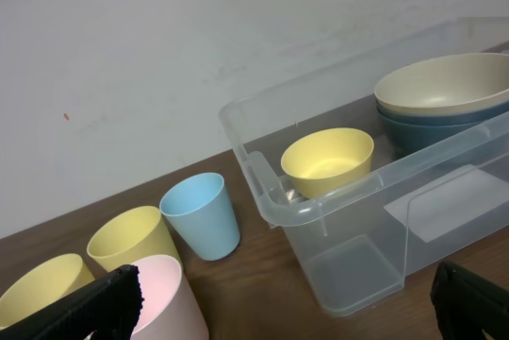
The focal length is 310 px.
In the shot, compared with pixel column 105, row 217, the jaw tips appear lower.
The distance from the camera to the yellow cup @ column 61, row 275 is 31 centimetres.
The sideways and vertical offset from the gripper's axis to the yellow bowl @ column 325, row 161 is 7 centimetres to the right and 11 centimetres down.
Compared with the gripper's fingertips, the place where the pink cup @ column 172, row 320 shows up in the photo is lower.
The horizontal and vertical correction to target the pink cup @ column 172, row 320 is 8 centimetres to the left and 12 centimetres down.
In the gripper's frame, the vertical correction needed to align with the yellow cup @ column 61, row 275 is 16 centimetres down.
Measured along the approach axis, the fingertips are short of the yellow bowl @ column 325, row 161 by 34 centimetres.
